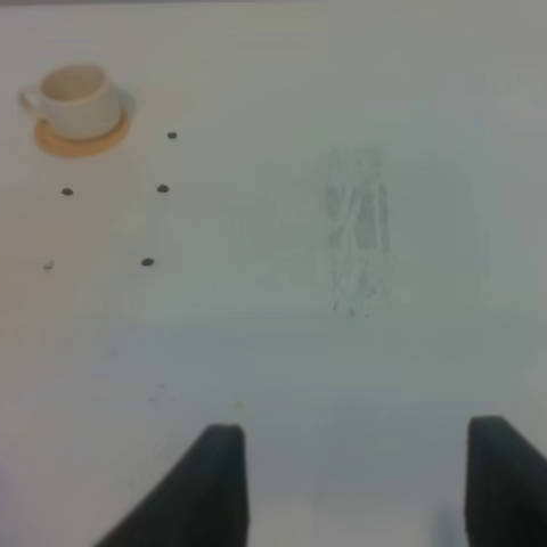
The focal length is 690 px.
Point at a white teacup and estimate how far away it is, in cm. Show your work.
Position in the image: (79, 103)
Endpoints: (53, 70), (92, 138)
Size in the image = sqrt((92 - 53)**2 + (138 - 70)**2) = 78 px
Actual size ~ 6.0 cm
Depth = focal length * actual size / size in the image = 690 * 6.0 / 78 = 53.1 cm
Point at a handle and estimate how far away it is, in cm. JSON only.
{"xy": [33, 90], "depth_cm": 52.1}
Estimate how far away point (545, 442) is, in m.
0.373
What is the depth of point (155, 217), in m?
0.491
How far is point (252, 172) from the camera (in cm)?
51.9
